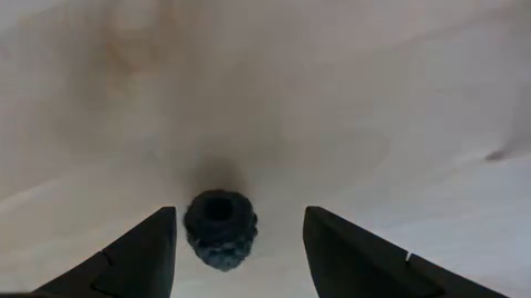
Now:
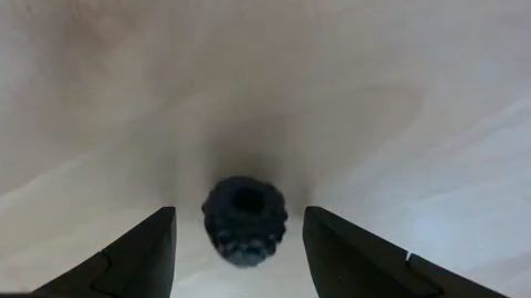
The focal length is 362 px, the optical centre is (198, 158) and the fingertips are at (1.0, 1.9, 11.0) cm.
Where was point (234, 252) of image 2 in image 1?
[212, 256]
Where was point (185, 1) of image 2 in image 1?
[202, 43]
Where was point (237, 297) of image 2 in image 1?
out of view
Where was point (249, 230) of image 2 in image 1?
[226, 236]
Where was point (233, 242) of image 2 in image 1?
[211, 247]
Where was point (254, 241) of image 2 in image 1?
[234, 245]
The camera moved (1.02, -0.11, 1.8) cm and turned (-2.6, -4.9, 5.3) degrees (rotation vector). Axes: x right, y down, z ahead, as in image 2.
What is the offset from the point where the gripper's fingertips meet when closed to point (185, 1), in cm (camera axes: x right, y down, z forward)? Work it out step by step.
In image 1: (202, 43)
Lens distortion: small
Without the rotation = (202, 43) rotated by (2.6, 4.9, -5.3) degrees = (222, 23)
Disparity in x = 222 - 185 = 37 px
Pixels from centre = 222 - 198 = 24 px
Depth = (focal length * move right - pixels from centre * move ahead) / disparity = (362 * 1.02 - 24 * 1.8) / 37 = (369.24 - 43.2) / 37 = 326.04 / 37 = 8.8 cm
Right of the camera = (x - centre x) * depth / focal length = (185 - 198) * 8.8 / 362 = -0.3 cm
Down from the camera = (y - centre y) * depth / focal length = (1 - 158) * 8.8 / 362 = -3.8 cm
From the fingertips = (right, down, depth) - fingertips = (-0.3, -3.8, 8.8) - (1.0, 1.9, 11.0) = (-1.3, -5.7, -2.2) cm
Is that point where the fingertips would close? no
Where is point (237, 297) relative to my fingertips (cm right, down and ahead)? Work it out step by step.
In image 1: out of view, so can't triangulate
Depth ~ 14.3 cm
Right of the camera = (x - centre x) * depth / focal length = (237 - 198) * 14.3 / 362 = 1.5 cm
Down from the camera = (y - centre y) * depth / focal length = (297 - 158) * 14.3 / 362 = 5.5 cm
From the fingertips = (right, down, depth) - fingertips = (1.5, 5.5, 14.3) - (1.0, 1.9, 11.0) = (0.5, 3.6, 3.3) cm
Is that point where the fingertips would close? no
